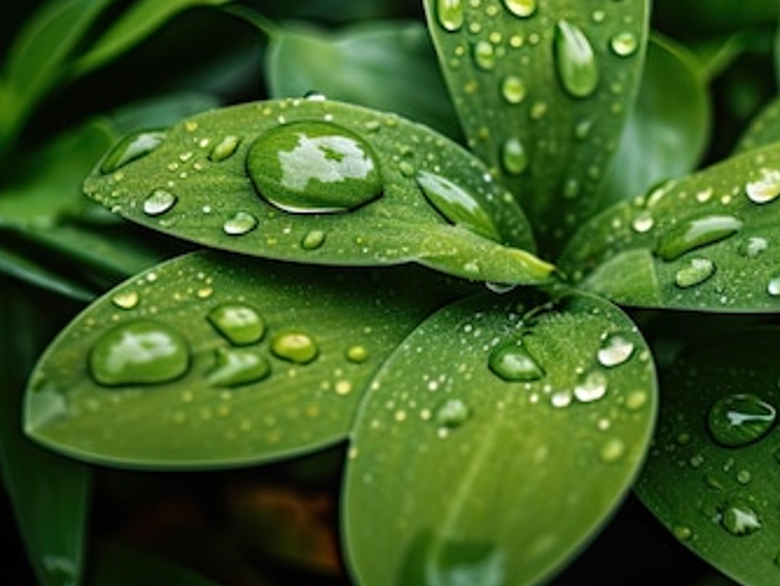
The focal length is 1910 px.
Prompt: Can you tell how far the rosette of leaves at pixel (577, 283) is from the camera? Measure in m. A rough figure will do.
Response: approx. 0.22 metres

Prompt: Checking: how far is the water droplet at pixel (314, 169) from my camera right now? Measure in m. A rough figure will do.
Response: approx. 0.20 metres

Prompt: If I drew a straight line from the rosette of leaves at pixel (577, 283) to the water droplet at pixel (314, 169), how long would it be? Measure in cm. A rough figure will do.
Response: approx. 3 centimetres

